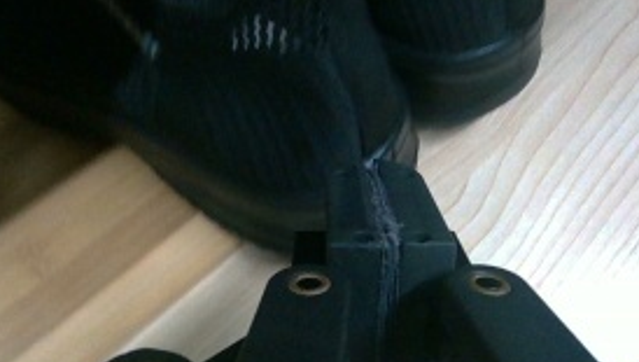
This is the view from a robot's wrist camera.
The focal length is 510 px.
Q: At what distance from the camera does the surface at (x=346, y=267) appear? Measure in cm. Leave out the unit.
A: 8.0
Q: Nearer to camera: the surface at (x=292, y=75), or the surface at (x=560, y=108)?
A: surface at (x=292, y=75)
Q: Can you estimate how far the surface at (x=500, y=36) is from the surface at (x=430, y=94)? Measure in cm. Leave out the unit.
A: 3.6
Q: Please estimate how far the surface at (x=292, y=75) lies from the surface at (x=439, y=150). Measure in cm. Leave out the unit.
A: 10.6
